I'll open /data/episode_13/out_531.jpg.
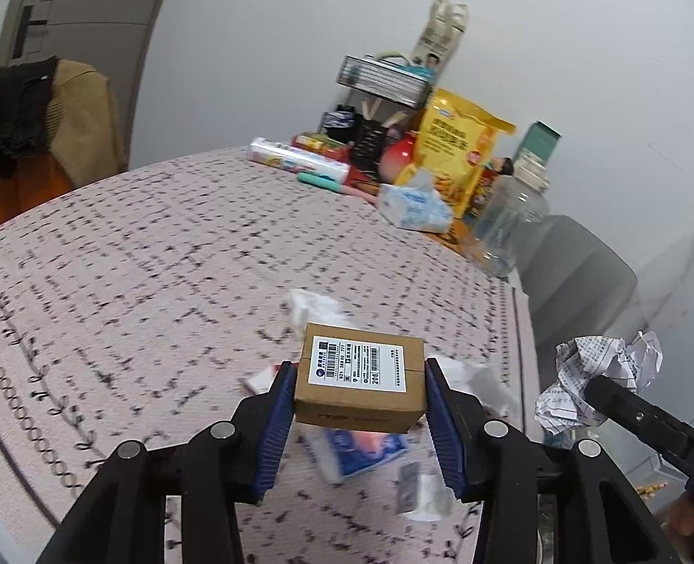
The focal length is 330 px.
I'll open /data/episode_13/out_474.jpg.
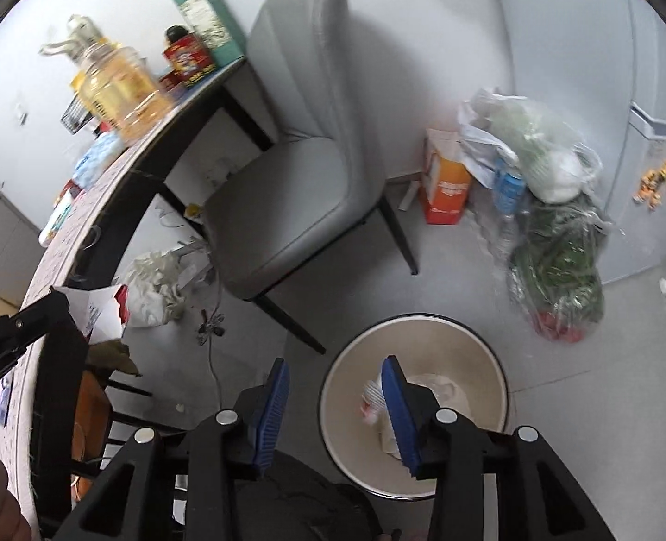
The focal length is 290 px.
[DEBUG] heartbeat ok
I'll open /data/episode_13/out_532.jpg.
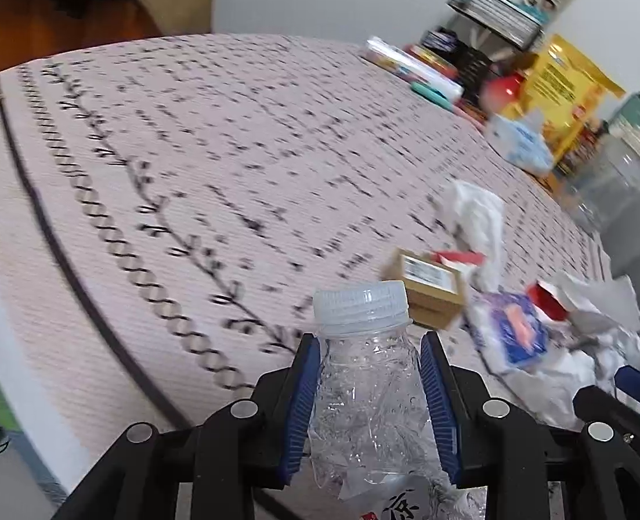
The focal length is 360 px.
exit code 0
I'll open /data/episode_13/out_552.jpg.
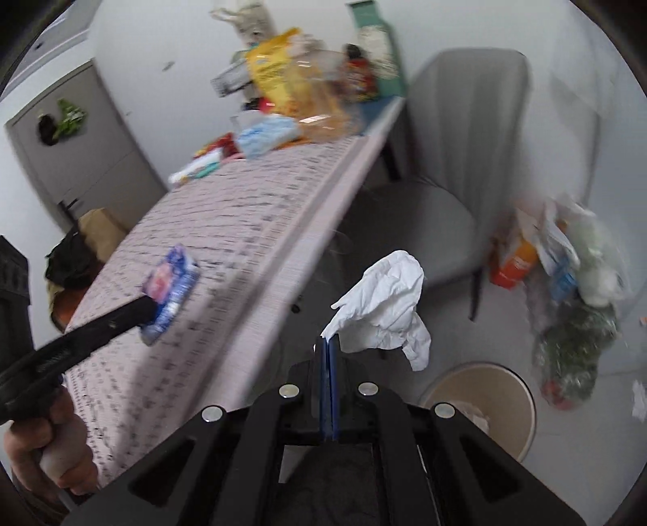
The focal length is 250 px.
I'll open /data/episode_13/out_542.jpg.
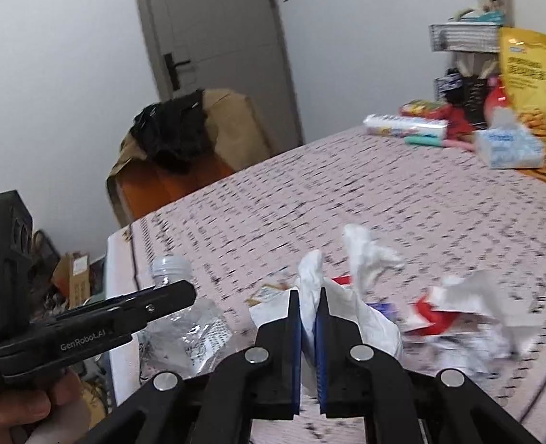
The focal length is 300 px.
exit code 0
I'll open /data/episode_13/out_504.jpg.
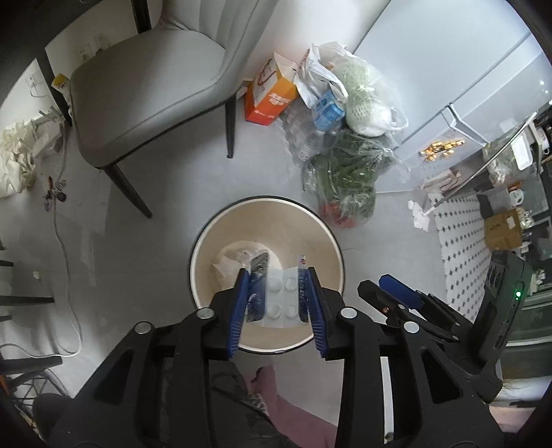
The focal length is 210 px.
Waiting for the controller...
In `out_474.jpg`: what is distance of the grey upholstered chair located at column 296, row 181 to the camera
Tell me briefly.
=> Somewhere near 614 mm.
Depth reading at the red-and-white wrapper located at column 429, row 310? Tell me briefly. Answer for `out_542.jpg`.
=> 245 mm from the camera.
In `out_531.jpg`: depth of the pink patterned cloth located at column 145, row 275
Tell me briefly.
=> It's about 280 mm away.
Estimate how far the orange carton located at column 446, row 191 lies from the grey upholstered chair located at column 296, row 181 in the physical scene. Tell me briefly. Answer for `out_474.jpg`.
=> About 466 mm.
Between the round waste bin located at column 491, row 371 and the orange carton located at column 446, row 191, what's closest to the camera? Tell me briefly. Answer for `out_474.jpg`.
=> The round waste bin sits closer.
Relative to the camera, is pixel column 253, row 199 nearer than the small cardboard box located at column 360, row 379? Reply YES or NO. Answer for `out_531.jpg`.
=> NO
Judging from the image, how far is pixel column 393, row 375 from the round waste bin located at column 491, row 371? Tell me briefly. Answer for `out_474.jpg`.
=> They're about 275 mm apart.
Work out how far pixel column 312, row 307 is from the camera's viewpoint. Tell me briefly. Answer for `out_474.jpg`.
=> The depth is 955 mm.
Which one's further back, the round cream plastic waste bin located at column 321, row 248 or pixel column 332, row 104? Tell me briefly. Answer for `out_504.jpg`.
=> pixel column 332, row 104
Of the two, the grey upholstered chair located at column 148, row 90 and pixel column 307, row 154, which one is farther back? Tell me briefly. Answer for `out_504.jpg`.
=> Pixel column 307, row 154 lies farther out.
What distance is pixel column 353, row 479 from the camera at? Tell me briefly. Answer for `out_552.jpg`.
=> That's 225 mm.
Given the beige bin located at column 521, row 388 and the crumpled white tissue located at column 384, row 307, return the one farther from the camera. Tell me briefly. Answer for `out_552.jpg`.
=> I'd go with the beige bin.
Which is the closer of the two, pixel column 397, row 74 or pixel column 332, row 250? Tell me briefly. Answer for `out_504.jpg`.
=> Should be pixel column 332, row 250.
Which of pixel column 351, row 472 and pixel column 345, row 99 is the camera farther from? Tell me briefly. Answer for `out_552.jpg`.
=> The farther one is pixel column 345, row 99.
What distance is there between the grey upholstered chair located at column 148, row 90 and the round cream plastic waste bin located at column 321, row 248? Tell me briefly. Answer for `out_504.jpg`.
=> That's roughly 453 mm.
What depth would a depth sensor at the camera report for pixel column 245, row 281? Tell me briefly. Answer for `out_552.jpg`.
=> 231 mm.
